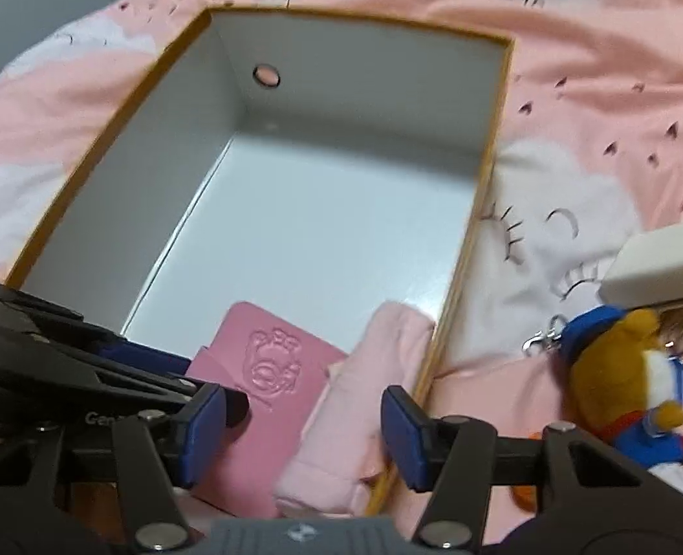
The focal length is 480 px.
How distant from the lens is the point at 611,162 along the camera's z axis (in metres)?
0.318

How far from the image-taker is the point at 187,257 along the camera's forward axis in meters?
0.353

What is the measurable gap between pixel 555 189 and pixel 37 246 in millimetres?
337

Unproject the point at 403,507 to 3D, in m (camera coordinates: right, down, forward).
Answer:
(0.035, 0.124, 0.242)

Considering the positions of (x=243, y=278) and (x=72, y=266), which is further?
(x=243, y=278)

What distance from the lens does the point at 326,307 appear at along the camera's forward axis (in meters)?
0.316

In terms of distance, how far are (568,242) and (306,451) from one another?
223 mm

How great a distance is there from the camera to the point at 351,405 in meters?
0.200

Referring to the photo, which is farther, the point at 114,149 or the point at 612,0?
the point at 612,0

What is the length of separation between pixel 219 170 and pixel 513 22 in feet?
1.059

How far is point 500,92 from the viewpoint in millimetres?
249

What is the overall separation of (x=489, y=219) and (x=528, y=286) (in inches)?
2.25

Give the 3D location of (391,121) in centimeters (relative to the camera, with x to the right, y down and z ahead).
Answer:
(4.0, -11.9, 36.1)

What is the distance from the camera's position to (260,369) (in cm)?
22.4

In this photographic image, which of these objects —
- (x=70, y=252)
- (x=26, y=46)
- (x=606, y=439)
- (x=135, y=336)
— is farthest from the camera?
(x=26, y=46)

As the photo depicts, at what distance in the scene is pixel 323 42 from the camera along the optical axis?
1.021 feet

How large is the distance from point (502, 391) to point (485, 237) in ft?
0.358

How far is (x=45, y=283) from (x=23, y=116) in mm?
209

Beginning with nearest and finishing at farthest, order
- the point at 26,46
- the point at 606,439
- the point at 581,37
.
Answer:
the point at 606,439
the point at 581,37
the point at 26,46

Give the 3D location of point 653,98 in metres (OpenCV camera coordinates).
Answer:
(0.285, -0.160, 0.352)

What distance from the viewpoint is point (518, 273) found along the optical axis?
1.004ft

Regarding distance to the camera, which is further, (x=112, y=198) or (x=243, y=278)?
(x=243, y=278)

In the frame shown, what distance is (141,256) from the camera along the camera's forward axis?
0.334m
